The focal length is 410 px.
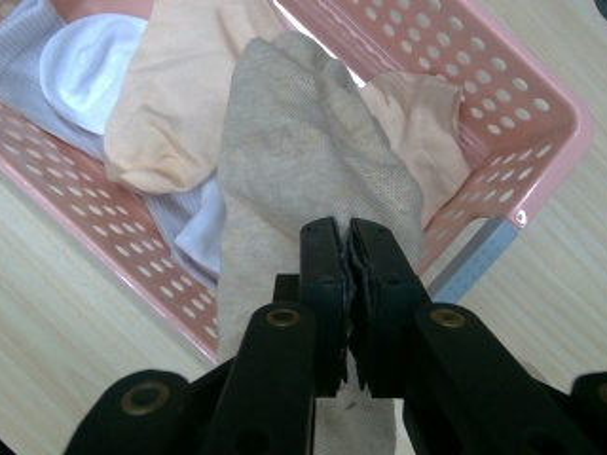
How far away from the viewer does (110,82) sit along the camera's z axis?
10.34 inches

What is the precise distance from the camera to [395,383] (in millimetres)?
81

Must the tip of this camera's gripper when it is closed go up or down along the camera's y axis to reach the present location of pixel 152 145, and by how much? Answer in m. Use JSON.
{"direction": "up", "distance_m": 0.058}

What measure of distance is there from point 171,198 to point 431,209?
0.559ft

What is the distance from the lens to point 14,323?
279 millimetres

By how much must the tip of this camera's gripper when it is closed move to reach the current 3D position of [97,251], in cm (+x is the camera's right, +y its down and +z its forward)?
(-10.5, 0.3, 7.9)

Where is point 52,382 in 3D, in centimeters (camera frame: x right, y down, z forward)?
(-17.2, 10.6, 28.0)

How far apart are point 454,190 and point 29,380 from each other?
0.314 metres

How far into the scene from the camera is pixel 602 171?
11.15 inches

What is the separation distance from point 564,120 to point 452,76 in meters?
0.070

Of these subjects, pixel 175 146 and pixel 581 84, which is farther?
pixel 581 84

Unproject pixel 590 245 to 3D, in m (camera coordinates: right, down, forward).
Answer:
(0.200, 0.013, 0.283)

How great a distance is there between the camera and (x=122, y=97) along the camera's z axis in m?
0.255

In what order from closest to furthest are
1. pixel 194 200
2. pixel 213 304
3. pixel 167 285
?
pixel 167 285 < pixel 213 304 < pixel 194 200

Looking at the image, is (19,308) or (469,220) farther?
(19,308)

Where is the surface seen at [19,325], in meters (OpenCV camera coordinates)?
(-0.193, 0.067, 0.279)

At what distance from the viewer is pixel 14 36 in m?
0.244

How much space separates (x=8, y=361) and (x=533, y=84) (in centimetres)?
36.5

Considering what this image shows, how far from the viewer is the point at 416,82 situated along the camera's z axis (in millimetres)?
266

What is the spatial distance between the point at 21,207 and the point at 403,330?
291 mm

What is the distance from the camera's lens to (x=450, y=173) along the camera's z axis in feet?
0.871

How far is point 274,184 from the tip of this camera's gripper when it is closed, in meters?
0.034

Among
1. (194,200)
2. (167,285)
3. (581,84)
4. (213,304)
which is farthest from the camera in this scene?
(581,84)

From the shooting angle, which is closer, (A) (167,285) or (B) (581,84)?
(A) (167,285)

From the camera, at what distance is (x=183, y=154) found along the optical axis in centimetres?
24.6

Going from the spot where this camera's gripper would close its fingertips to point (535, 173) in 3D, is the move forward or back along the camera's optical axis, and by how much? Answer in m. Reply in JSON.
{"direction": "forward", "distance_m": 0.087}

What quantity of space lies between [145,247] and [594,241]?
29.6cm
